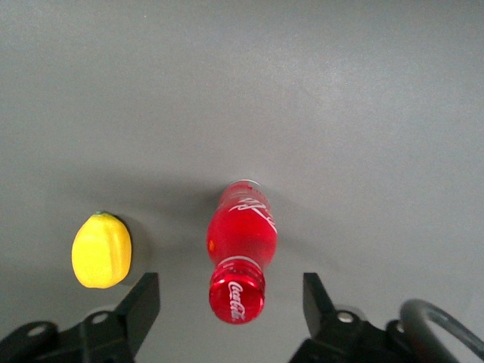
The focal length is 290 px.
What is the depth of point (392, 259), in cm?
31.8
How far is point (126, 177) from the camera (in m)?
0.302
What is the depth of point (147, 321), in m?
0.127
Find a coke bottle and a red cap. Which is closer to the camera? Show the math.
Coke bottle: pixel (243, 234), depth: about 17.1 cm
Red cap: pixel (237, 283), depth: about 12.6 cm
Comparison: 12.6 < 17.1
Closer: red cap
